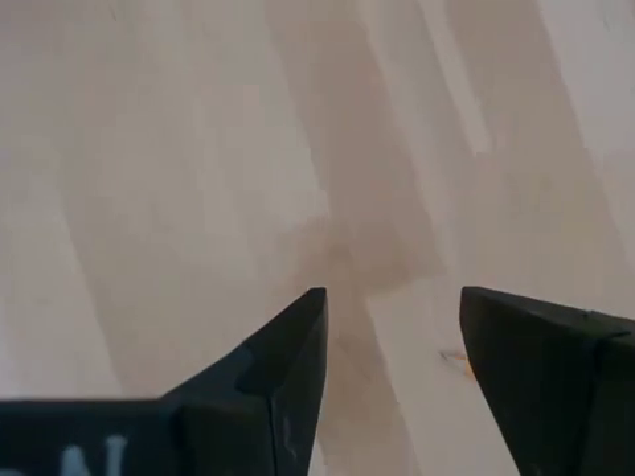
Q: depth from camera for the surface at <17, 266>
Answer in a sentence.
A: The image puts the surface at <17, 266> at a depth of 24.7 cm.
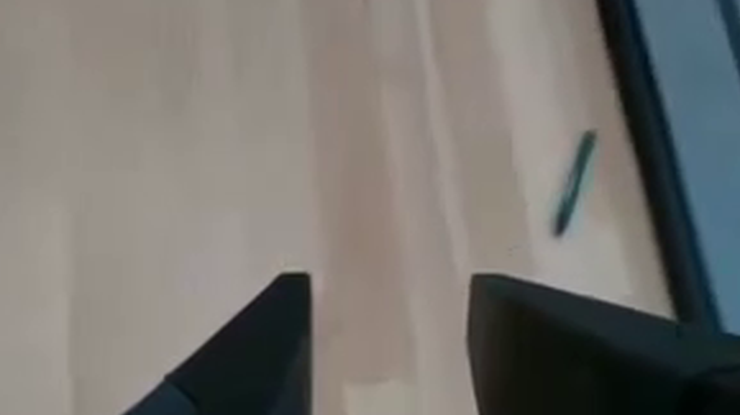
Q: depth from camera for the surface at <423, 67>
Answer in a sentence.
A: The image puts the surface at <423, 67> at a depth of 54.8 cm.
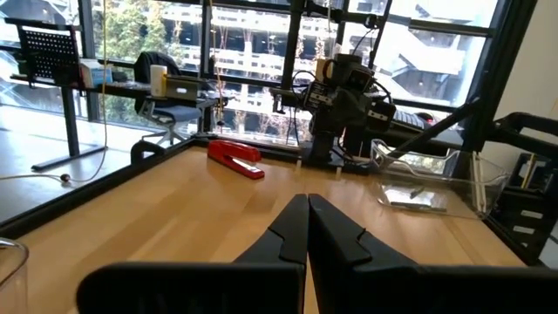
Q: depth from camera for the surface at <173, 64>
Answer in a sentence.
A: The image puts the surface at <173, 64> at a depth of 311.4 cm.
